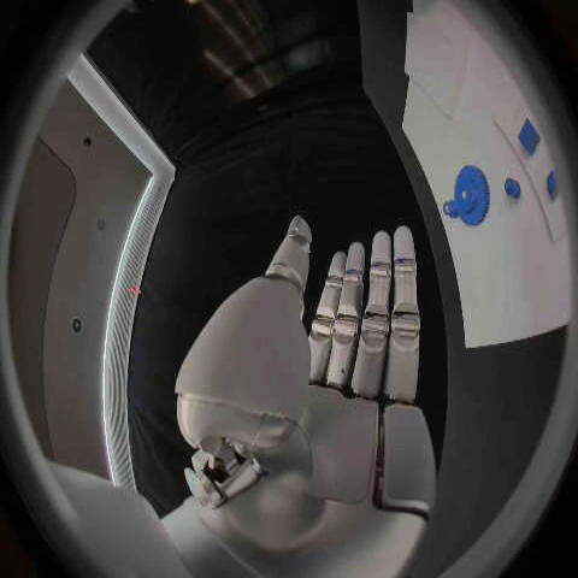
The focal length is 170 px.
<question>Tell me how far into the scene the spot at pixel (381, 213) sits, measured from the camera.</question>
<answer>Somewhere near 650 millimeters.</answer>
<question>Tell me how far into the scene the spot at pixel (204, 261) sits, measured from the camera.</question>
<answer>Somewhere near 874 millimeters.</answer>
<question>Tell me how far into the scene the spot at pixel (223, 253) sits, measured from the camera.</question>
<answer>Somewhere near 843 millimeters.</answer>
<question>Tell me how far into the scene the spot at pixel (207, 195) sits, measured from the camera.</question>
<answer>Somewhere near 1021 millimeters.</answer>
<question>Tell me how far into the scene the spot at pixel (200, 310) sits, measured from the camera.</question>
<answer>Somewhere near 804 millimeters.</answer>
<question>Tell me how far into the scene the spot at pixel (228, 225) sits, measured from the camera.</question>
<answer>Somewhere near 881 millimeters.</answer>
